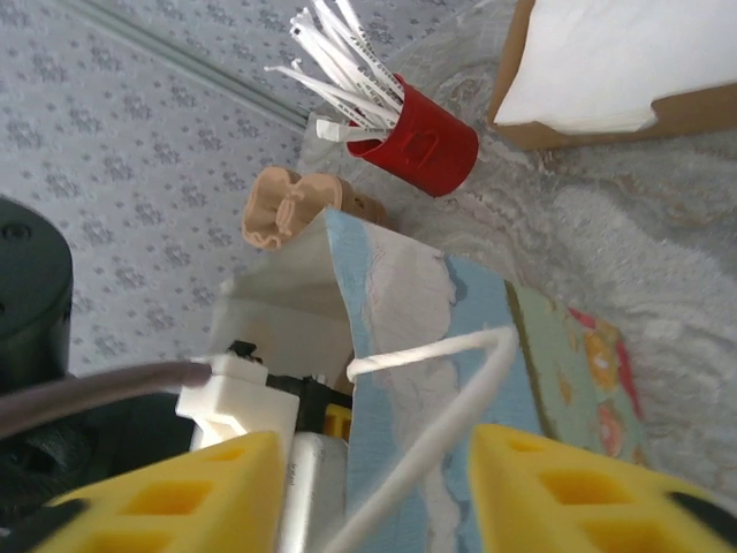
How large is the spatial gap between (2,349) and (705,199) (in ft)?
1.280

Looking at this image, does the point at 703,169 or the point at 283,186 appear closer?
the point at 703,169

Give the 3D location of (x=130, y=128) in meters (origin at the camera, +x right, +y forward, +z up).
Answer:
(-0.414, 0.772, 0.257)

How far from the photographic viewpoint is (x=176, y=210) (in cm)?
81.2

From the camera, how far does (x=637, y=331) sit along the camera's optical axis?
32.7 cm

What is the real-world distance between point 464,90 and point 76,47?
0.638 metres

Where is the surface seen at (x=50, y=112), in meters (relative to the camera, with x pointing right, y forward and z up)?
(-0.504, 0.700, 0.259)

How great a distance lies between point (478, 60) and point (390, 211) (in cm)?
21.3

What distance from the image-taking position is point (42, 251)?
0.123 metres

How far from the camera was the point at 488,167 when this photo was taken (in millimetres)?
485

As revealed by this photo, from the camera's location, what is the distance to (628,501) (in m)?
0.063

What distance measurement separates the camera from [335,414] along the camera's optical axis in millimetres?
204

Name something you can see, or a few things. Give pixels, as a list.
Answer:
- white cord handle [438, 348]

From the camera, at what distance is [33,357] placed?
0.114m

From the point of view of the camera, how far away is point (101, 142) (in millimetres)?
743

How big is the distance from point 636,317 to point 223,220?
0.732 meters

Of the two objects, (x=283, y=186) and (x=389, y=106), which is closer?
(x=389, y=106)

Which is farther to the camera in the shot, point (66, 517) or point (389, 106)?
point (389, 106)
